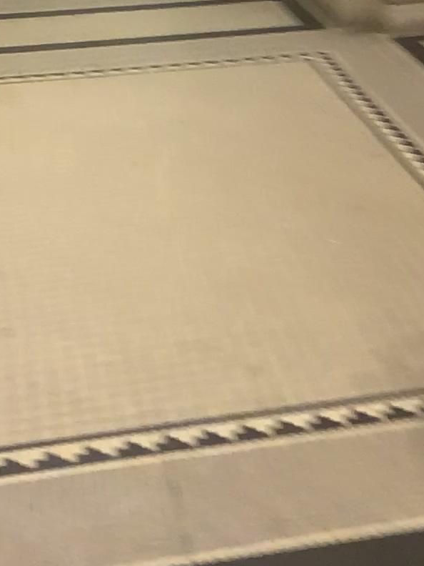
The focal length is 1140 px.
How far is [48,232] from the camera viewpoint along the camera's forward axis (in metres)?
3.26

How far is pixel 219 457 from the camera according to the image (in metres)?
2.30

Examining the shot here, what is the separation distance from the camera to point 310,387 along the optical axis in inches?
99.4

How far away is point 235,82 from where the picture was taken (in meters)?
4.45

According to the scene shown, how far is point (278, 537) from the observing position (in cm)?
208

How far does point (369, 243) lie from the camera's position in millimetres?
3149

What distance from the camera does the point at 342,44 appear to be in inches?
191

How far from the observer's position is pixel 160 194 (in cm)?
348

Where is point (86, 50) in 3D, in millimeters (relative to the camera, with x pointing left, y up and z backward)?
(548, 1008, -4890)

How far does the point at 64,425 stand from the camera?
95.0 inches

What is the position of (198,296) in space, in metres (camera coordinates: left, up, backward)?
(0.03, -0.03, -2.90)
